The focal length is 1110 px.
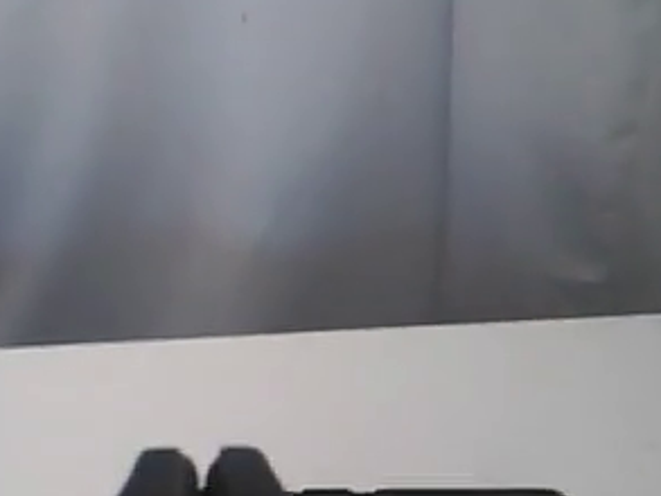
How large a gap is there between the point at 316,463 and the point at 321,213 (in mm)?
269

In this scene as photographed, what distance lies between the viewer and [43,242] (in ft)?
3.000

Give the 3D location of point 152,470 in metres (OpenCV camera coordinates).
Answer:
(-0.018, 0.022, 0.110)

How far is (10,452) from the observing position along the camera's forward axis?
0.691 meters

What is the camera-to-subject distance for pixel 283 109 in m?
0.837

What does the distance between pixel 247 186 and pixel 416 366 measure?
23.3 centimetres

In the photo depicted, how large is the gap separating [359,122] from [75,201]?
9.49 inches

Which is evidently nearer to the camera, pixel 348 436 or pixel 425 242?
pixel 348 436

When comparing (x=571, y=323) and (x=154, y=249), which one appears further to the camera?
(x=154, y=249)

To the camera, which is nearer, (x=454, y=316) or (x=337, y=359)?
(x=337, y=359)

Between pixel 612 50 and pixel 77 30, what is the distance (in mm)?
373

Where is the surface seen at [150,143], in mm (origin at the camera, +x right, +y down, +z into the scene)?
(-140, -82, 861)

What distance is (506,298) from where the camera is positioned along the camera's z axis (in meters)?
0.892

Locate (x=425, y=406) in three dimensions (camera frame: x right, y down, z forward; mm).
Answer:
(57, 97, 686)

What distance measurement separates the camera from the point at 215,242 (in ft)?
2.960

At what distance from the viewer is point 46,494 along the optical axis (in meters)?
0.659

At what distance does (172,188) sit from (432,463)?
34.1 centimetres

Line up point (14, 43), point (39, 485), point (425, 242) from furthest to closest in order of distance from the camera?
point (425, 242)
point (14, 43)
point (39, 485)

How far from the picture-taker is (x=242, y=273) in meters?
0.915

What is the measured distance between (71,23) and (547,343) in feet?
1.332

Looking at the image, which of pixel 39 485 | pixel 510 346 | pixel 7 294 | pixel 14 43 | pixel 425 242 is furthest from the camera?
pixel 7 294

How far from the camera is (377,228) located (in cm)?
88.0

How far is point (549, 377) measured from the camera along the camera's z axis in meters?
0.695
